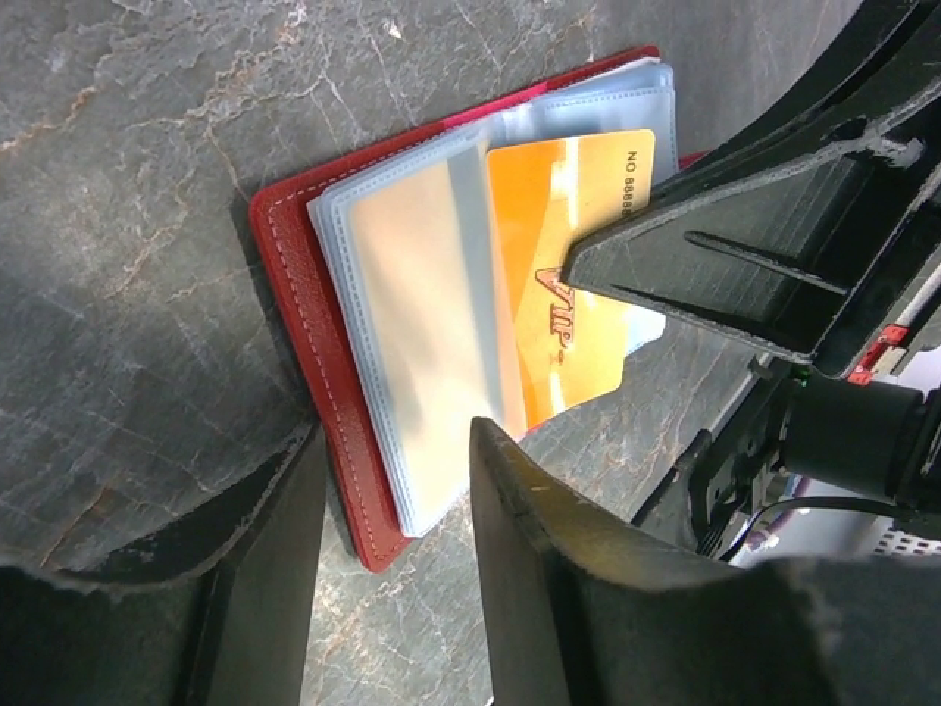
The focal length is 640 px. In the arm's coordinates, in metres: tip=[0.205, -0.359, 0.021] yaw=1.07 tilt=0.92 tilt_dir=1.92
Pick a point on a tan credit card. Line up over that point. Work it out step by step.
Tan credit card: at (568, 183)
Going straight down, the gripper lands at: (377, 427)
Gap right in the picture ~ 0.064 m
Gap up in the picture ~ 0.058 m
Picture right, in the arm's axes = (cos(yaw), sin(yaw)) = (cos(1.07), sin(1.07)) = (0.480, 0.877)
Picture up, in the arm's axes = (-sin(yaw), cos(yaw)) = (-0.877, 0.480)
Move = gap right * picture right + gap up * picture up = 0.064 * (0.480, 0.877) + 0.058 * (-0.877, 0.480) = (-0.020, 0.084) m
Goal = tip + move = (0.205, -0.359) + (-0.020, 0.084) = (0.185, -0.275) m
Distance to move = sqrt((-0.020)**2 + 0.084**2) = 0.086 m
Lined up already (within 0.02 m)? 0.086 >= 0.02, so no
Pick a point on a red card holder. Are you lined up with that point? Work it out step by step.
Red card holder: at (285, 239)
Going straight down, the gripper lands at: (377, 427)
Gap right in the picture ~ -0.022 m
Gap up in the picture ~ 0.046 m
Picture right, in the arm's axes = (cos(yaw), sin(yaw)) = (cos(1.07), sin(1.07)) = (0.480, 0.877)
Picture up, in the arm's axes = (-sin(yaw), cos(yaw)) = (-0.877, 0.480)
Move = gap right * picture right + gap up * picture up = -0.022 * (0.480, 0.877) + 0.046 * (-0.877, 0.480) = (-0.051, 0.003) m
Goal = tip + move = (0.205, -0.359) + (-0.051, 0.003) = (0.154, -0.356) m
Distance to move = sqrt((-0.051)**2 + 0.003**2) = 0.051 m
Lined up (within 0.02 m)? 0.051 >= 0.02, so no
